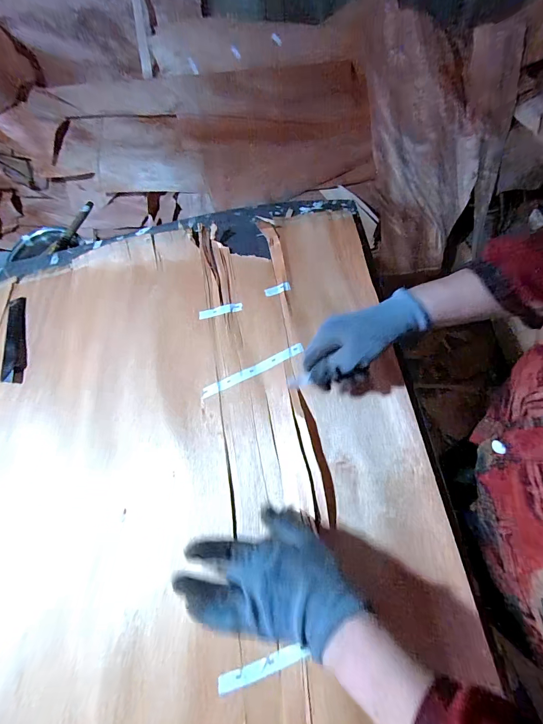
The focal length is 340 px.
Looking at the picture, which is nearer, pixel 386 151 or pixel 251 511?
pixel 251 511

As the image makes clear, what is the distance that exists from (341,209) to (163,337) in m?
0.362

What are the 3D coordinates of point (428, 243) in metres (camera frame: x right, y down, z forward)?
(0.648, -0.487, 1.384)

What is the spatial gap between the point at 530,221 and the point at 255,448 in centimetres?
168.9

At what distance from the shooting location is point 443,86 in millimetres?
1160

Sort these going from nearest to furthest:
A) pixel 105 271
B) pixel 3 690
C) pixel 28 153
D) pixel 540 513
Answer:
1. pixel 540 513
2. pixel 3 690
3. pixel 105 271
4. pixel 28 153

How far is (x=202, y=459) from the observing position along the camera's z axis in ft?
1.330

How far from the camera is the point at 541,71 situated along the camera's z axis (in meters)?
1.221

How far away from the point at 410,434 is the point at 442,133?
1321mm

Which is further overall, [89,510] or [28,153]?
[28,153]

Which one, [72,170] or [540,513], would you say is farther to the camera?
[72,170]

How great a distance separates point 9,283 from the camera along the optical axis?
1.890ft

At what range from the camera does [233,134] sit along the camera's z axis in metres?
1.230

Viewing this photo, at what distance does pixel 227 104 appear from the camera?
1120mm

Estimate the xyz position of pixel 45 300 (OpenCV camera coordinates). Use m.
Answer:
(-0.366, -0.100, 0.543)

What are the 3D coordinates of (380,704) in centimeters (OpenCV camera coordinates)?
(7.5, 23.8, 23.3)

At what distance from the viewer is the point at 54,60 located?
1.120 m

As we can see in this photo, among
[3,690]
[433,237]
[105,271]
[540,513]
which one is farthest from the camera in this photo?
[433,237]

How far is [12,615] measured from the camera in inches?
14.08

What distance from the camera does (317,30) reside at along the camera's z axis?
3.970 feet

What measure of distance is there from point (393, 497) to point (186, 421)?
0.265 meters

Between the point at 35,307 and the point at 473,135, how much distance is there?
1.531 meters

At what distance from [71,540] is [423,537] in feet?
1.304
